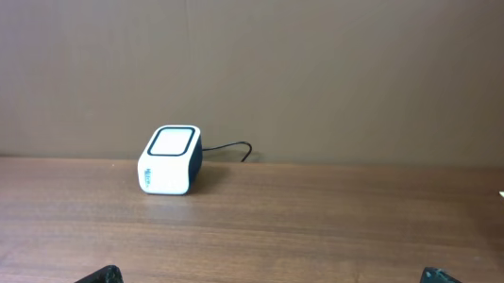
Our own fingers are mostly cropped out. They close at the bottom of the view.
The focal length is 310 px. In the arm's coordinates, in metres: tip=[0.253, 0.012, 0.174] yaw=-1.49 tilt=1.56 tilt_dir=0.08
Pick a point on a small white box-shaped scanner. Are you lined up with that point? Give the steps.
Small white box-shaped scanner: at (170, 163)
Where the gripper would land if it went straight down: below the image
Error right in the image ~ -0.170 m
Error up in the image ~ 0.387 m
Image right, in the arm's axes = (cos(yaw), sin(yaw)) = (cos(-1.49), sin(-1.49)) = (0.081, -0.997)
Image up, in the arm's axes = (-sin(yaw), cos(yaw)) = (0.997, 0.081)
Move = error right * image right + error up * image up = -0.170 * (0.081, -0.997) + 0.387 * (0.997, 0.081) = (0.372, 0.201) m
New position = tip + move = (0.253, 0.012) + (0.372, 0.201) = (0.625, 0.213) m
Length of the move = sqrt(0.372**2 + 0.201**2) = 0.423 m
Lined up (within 0.02 m)? 0.423 >= 0.02, so no
